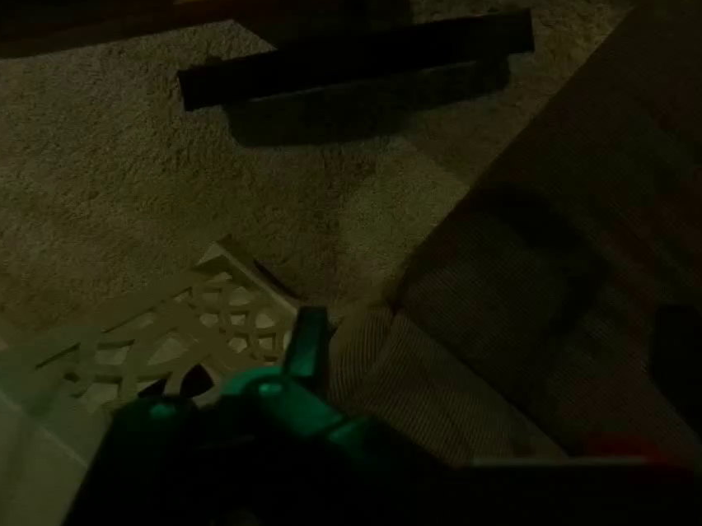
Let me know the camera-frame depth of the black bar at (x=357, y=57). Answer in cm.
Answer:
101.7 cm
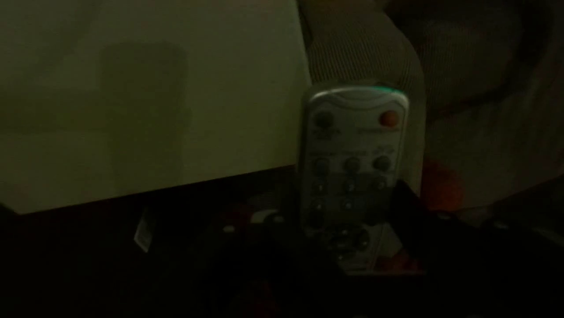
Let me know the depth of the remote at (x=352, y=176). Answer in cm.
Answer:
15.1 cm
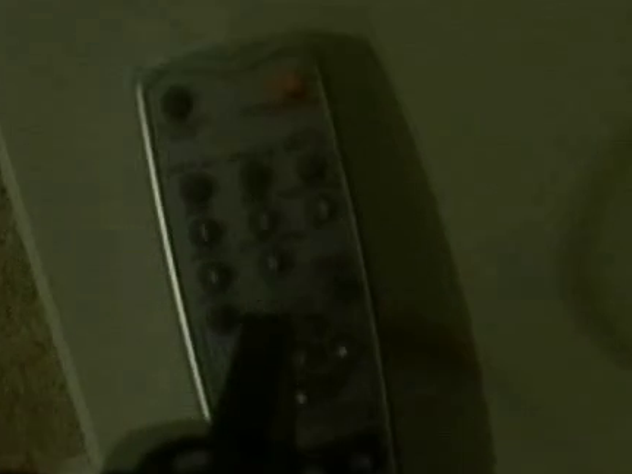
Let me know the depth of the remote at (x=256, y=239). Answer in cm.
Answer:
25.6 cm
